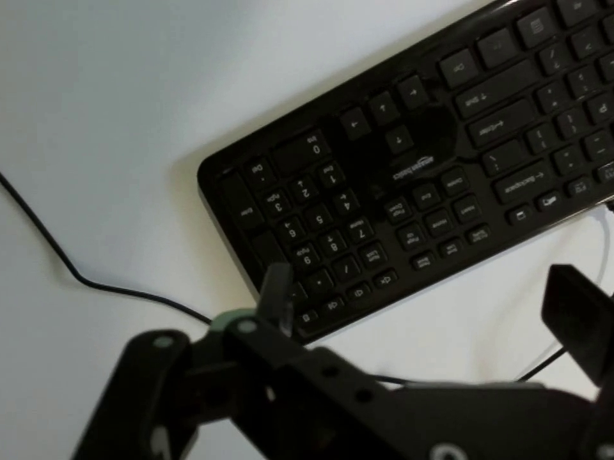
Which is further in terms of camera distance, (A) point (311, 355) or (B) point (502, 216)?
(B) point (502, 216)

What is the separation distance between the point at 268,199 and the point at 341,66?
0.092 metres

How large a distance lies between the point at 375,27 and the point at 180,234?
18.1 cm

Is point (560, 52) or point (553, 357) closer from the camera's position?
point (560, 52)

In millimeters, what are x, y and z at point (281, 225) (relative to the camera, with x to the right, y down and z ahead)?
(-16, -3, 293)

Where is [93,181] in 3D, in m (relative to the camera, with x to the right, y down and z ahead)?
(-0.139, -0.032, 0.311)

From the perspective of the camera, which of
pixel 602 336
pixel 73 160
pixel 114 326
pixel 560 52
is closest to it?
pixel 602 336

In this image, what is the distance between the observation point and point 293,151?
0.282 meters

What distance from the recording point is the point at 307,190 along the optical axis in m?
0.288

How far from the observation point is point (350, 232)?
291mm

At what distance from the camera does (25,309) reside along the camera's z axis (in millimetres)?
340

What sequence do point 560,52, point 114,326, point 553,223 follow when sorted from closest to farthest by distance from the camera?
point 560,52
point 553,223
point 114,326

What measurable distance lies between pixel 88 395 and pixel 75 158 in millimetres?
177

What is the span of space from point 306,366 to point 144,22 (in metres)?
0.262

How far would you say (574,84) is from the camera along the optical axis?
264 millimetres

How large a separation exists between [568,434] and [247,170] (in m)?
0.234

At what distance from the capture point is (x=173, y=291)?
33.1 cm

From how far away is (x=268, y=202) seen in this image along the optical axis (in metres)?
0.291

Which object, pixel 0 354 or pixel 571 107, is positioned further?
pixel 0 354

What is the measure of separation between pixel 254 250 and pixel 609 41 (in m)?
0.240

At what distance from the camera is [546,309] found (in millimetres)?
155

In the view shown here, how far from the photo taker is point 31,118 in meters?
0.302

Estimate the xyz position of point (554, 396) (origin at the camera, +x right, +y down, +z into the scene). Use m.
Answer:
(0.049, 0.033, 0.092)
